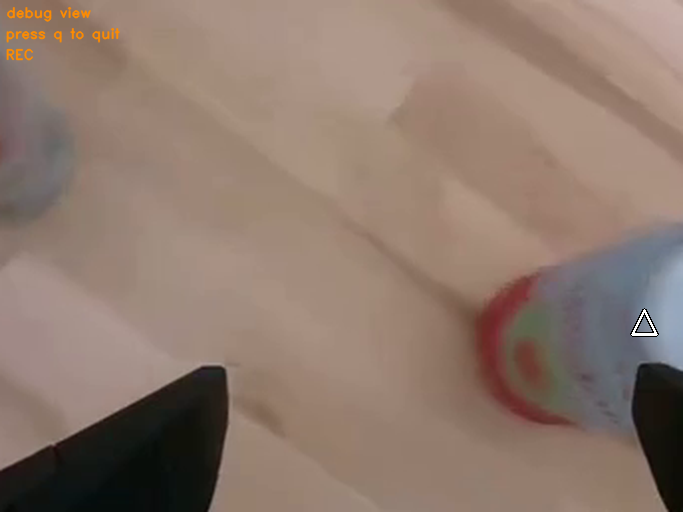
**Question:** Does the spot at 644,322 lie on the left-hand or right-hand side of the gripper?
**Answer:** right

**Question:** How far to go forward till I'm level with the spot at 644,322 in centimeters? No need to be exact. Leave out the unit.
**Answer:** 6

